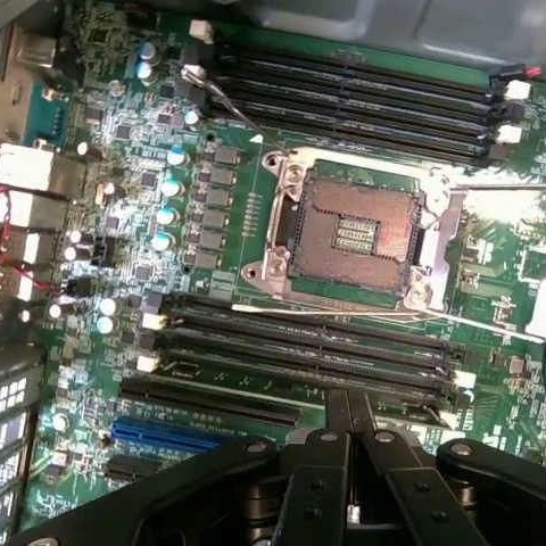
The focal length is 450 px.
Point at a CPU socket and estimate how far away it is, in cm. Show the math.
Pixel: (346, 234)
Edge pixels: (297, 221), (411, 248)
Apparent size = √((411 - 297)² + (248 - 221)²) = 117 px
True size ≈ 5.7 cm
Depth = focal length · true size / apparent size = 450 · 5.7 / 117 = 21.9 cm
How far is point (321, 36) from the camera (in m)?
0.218
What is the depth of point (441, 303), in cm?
20.6
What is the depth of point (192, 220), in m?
0.220
